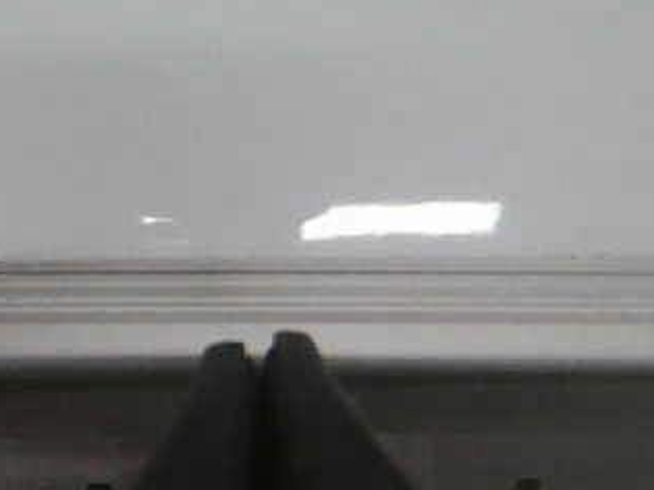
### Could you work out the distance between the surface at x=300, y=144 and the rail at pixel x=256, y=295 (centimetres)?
3.3 centimetres

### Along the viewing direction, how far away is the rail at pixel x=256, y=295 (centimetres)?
18.5 centimetres

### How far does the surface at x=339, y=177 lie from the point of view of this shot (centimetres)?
19.9 centimetres

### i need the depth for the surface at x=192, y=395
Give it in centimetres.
10.0 centimetres

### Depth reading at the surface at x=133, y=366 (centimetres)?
18.0 centimetres

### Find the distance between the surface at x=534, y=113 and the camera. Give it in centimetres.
20.5 centimetres

